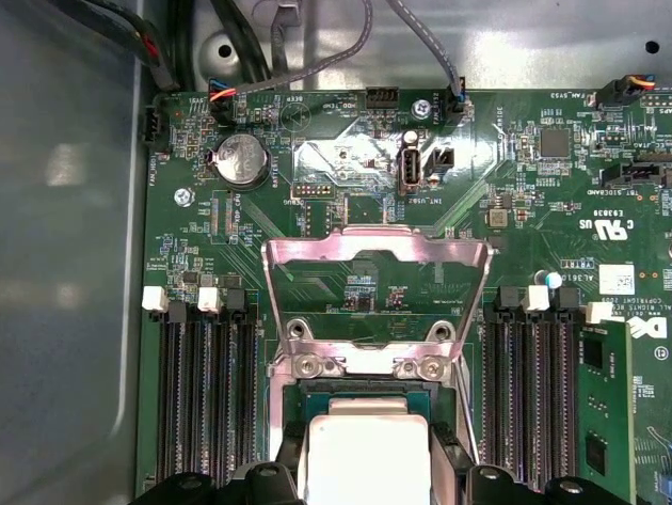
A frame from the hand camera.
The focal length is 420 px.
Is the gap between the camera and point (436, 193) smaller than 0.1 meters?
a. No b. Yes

a

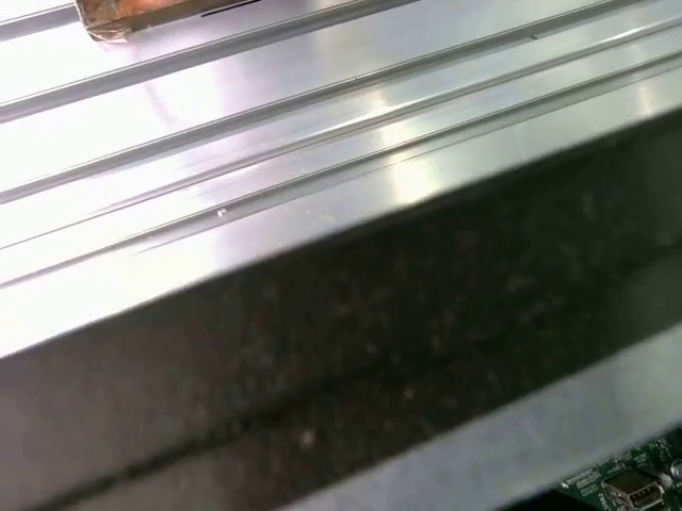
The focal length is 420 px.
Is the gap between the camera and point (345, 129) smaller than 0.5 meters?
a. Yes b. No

a

